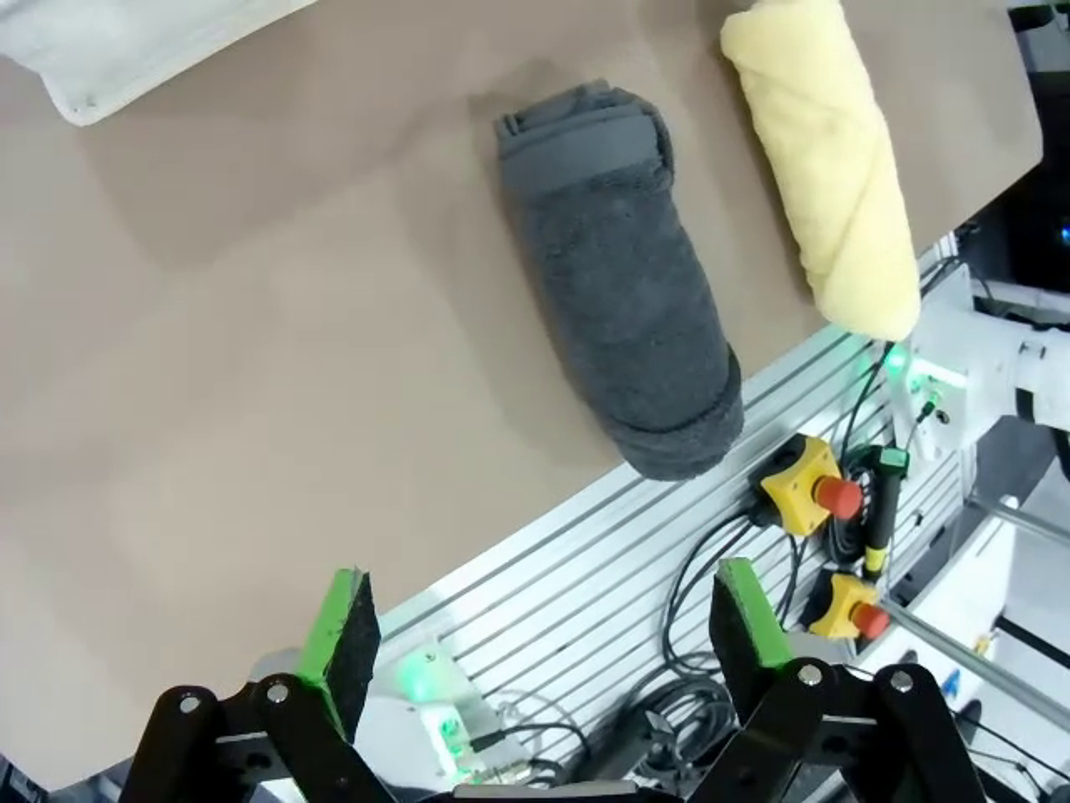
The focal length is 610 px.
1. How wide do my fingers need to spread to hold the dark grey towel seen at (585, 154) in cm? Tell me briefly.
Looks like 7.4 cm.
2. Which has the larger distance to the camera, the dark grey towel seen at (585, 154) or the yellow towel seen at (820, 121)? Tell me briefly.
the yellow towel
